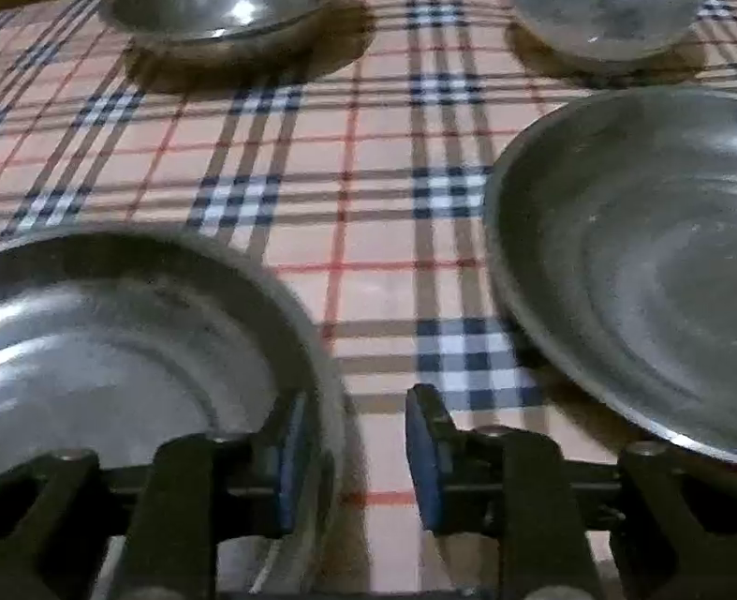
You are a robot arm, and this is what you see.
distance from camera to the spot at pixel x=73, y=147 ... 349mm.
the spot at pixel x=674, y=588 z distance from camera ... 58mm.
the spot at pixel x=554, y=163 to the spot at pixel x=73, y=147 straight line ... 249mm.
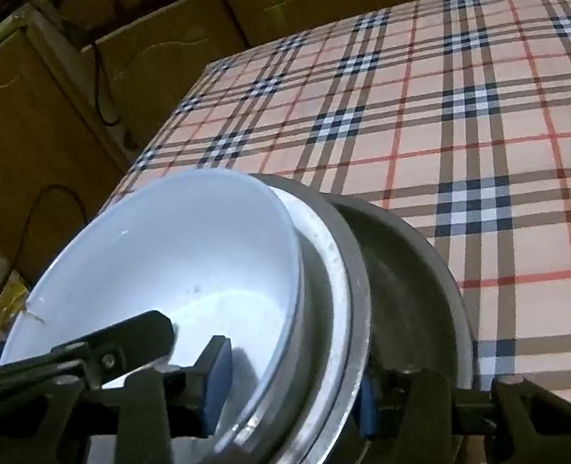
distance from camera to the spot at pixel x=87, y=222 ... 1023mm.
the spot at pixel x=517, y=331 z distance from camera ... 167mm.
the spot at pixel x=517, y=331 to the spot at pixel x=87, y=222 straight line ... 1020mm.
